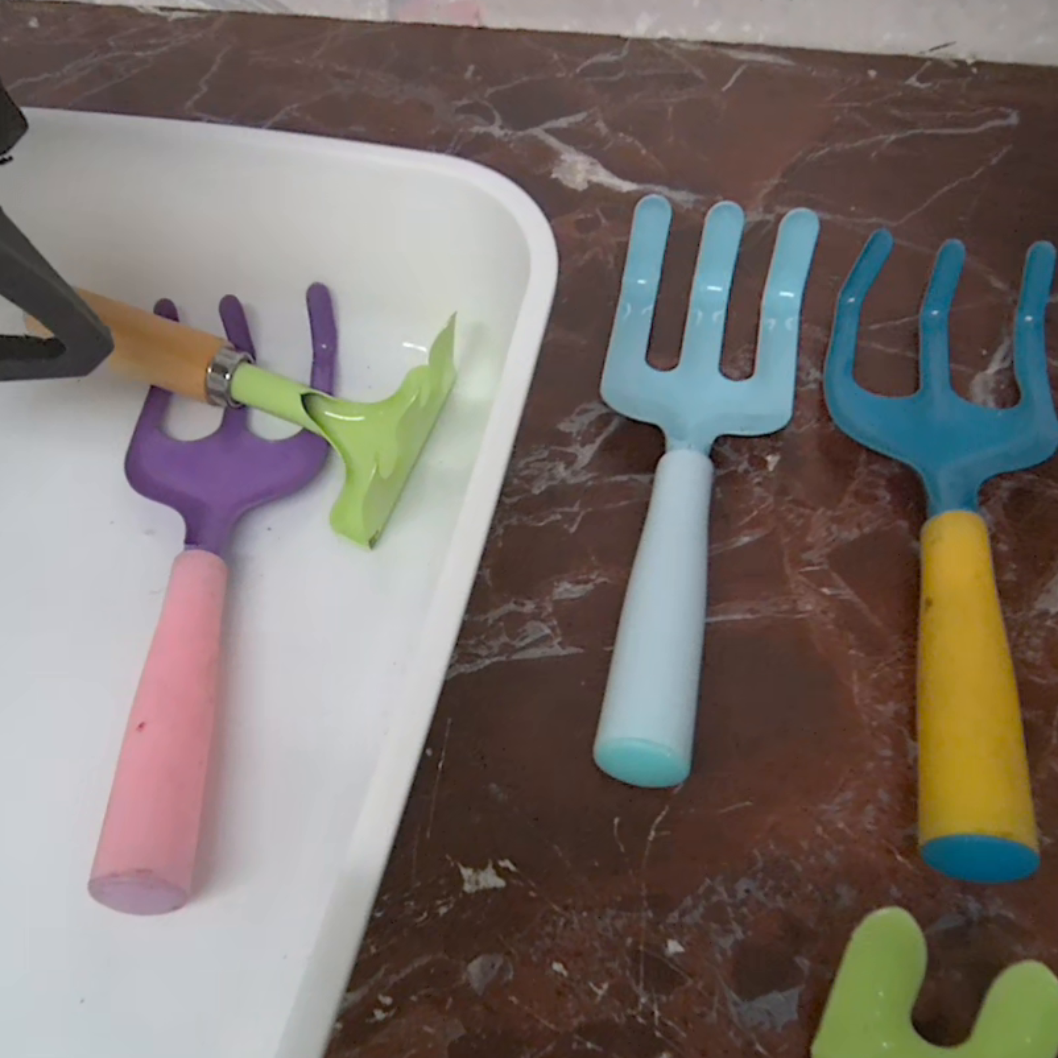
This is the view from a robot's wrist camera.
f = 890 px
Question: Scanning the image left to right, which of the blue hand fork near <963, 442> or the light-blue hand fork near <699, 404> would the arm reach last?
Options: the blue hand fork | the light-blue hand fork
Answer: the blue hand fork

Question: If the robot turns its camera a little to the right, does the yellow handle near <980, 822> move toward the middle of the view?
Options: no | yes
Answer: yes

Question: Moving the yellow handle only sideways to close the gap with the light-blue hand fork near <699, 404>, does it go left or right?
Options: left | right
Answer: left

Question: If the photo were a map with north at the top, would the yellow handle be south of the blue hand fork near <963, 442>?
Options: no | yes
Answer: yes

